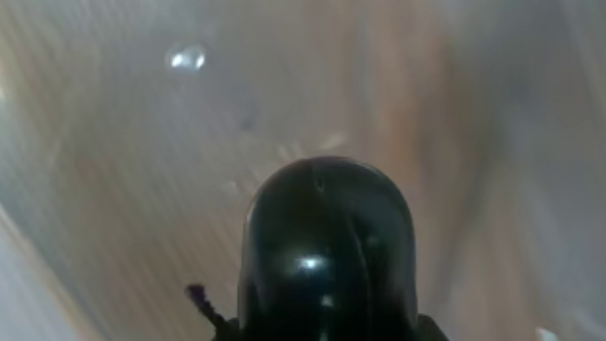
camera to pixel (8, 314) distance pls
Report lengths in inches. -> roughly 8.8 in
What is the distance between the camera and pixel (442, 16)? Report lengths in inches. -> roughly 8.3 in
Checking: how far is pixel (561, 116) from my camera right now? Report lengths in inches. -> roughly 9.1 in
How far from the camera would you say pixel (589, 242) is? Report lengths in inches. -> roughly 9.8 in
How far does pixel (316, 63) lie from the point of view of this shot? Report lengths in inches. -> roughly 8.2 in
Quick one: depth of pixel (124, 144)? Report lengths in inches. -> roughly 8.2 in
